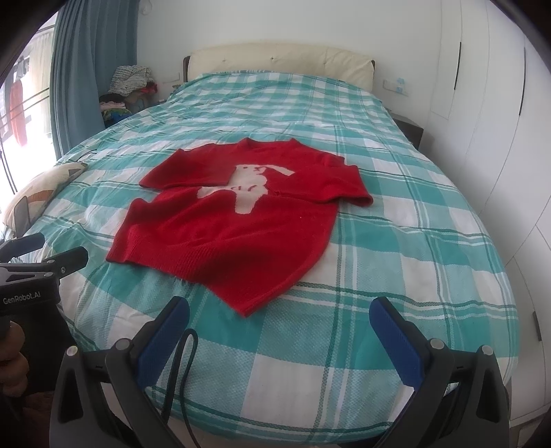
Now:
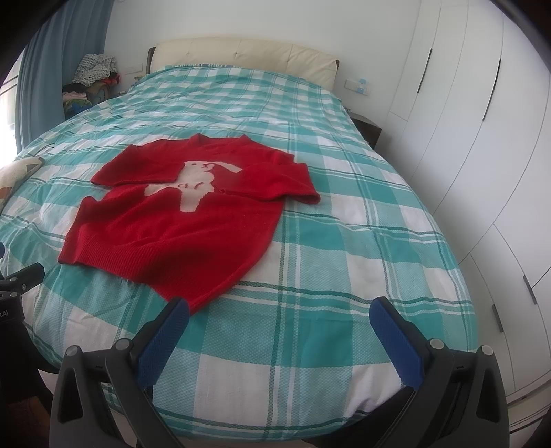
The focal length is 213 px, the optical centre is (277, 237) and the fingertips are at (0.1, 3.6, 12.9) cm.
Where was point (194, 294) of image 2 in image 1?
[252, 294]
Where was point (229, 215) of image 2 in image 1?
[286, 217]
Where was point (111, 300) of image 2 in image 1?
[163, 298]
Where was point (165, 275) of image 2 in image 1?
[222, 275]
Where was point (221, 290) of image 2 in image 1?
[280, 291]
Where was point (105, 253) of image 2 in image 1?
[158, 253]
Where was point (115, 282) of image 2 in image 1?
[168, 281]
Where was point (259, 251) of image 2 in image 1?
[317, 252]
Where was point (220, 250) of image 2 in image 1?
[278, 251]
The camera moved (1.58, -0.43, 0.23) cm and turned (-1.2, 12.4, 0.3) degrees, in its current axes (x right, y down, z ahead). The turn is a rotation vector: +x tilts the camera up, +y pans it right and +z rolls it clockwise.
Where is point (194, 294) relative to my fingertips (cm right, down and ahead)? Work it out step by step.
Same point in image 1: (252, 294)
Lens distortion: too large to triangulate
Depth ≈ 21.7 cm
Right of the camera ≈ -9.2 cm
Down from the camera ≈ 6.3 cm
From the fingertips = (right, down, depth) - fingertips = (-9.2, 6.3, 21.7) - (0.1, 3.6, 12.9) = (-9.3, 2.7, 8.8) cm
Between the fingers? no
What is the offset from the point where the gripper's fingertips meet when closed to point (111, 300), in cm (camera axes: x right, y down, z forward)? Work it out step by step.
Same point in image 1: (163, 298)
Lens distortion: too large to triangulate
Depth ≈ 18.8 cm
Right of the camera ≈ -20.0 cm
Down from the camera ≈ 7.5 cm
From the fingertips = (right, down, depth) - fingertips = (-20.0, 7.5, 18.8) - (0.1, 3.6, 12.9) = (-20.1, 3.9, 5.9) cm
Between the fingers? no
